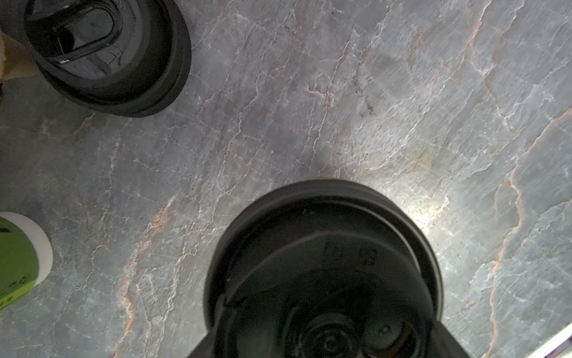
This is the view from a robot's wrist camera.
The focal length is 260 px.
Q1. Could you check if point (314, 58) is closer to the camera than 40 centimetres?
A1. Yes.

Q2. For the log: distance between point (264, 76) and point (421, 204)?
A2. 148 millimetres.

